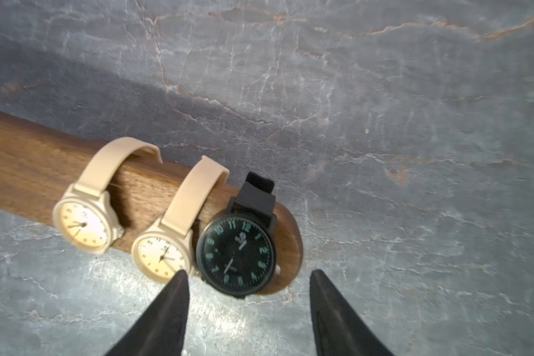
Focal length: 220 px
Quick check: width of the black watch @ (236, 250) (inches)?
1.3
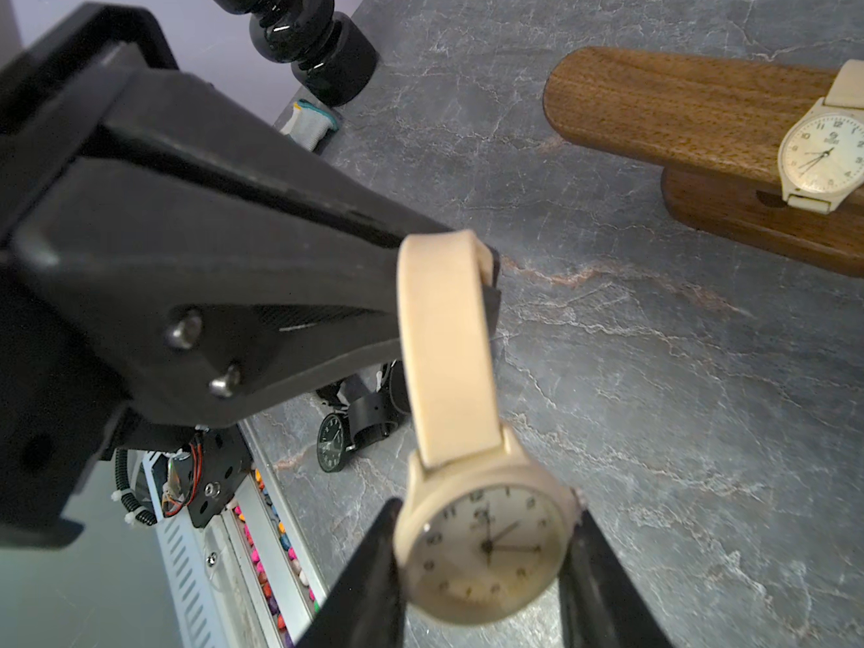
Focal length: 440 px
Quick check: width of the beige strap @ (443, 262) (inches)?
0.6
